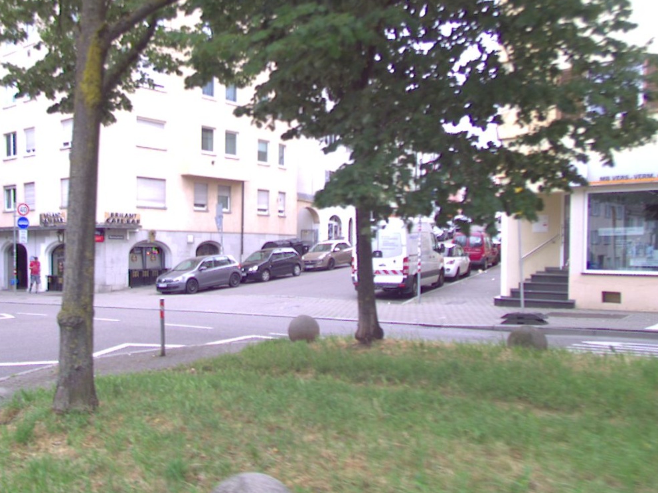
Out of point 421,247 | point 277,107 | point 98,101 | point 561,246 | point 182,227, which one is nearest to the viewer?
point 98,101

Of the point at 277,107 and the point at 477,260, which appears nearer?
the point at 277,107

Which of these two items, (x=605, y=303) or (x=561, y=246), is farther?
(x=561, y=246)

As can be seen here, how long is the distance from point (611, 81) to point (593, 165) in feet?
2.56

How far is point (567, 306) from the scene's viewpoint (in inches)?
684

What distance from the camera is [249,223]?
36.4 meters

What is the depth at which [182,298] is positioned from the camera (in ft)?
67.0

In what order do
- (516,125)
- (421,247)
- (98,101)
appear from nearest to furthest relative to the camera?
(98,101)
(516,125)
(421,247)

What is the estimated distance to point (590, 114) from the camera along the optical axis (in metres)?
6.97

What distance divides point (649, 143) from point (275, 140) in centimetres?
2419

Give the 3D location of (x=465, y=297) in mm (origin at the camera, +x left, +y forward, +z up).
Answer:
(-3926, 20297, -1483)

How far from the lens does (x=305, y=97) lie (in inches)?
245

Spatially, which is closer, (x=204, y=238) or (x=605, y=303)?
(x=605, y=303)

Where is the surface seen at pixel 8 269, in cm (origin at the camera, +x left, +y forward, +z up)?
(1764, 3449, -118)

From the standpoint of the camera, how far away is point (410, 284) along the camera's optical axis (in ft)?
72.1

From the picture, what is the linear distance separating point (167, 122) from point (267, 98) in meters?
26.7

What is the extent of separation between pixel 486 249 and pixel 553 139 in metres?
25.7

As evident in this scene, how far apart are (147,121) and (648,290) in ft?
72.8

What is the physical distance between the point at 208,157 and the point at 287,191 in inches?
302

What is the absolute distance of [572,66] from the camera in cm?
592

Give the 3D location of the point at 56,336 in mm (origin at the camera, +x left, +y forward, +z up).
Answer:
(4288, 9919, -1373)

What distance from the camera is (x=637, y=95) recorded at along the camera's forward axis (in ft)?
20.7

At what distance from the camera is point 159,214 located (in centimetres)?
3106
